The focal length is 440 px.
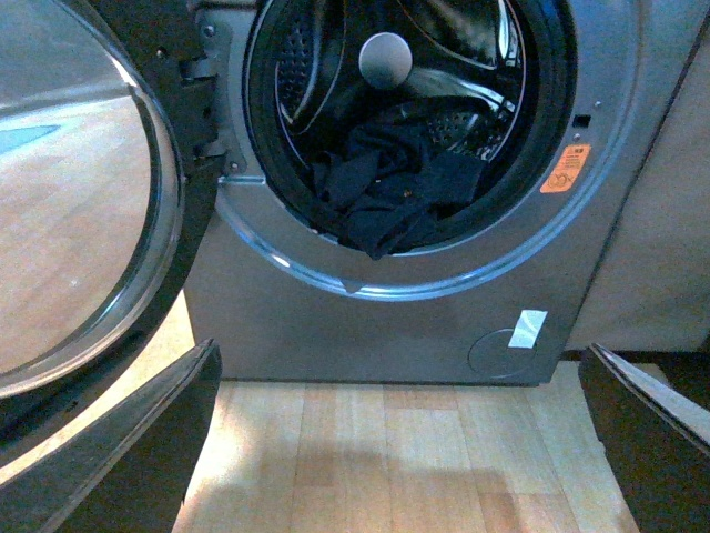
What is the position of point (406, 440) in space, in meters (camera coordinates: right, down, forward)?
(0.083, 0.267, 0.704)

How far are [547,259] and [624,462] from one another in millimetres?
591

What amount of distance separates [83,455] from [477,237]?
0.606m

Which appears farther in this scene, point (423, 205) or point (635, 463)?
point (423, 205)

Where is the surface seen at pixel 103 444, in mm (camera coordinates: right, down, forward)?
(-38, 26, 67)

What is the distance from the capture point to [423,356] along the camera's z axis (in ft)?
2.478

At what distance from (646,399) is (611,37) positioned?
519 millimetres

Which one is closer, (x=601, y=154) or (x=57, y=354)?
(x=57, y=354)

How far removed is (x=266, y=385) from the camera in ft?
2.460

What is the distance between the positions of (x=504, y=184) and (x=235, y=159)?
13.94 inches

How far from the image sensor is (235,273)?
643 mm

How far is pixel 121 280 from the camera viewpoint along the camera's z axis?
17.40 inches

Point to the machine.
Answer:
[366, 329]

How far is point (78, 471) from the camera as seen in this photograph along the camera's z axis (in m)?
0.062

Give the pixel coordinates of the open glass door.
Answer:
[78,200]

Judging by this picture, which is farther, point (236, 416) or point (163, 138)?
point (236, 416)

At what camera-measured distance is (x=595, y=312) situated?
699 mm

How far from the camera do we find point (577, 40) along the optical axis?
46.8 cm

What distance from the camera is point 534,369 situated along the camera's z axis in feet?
2.490
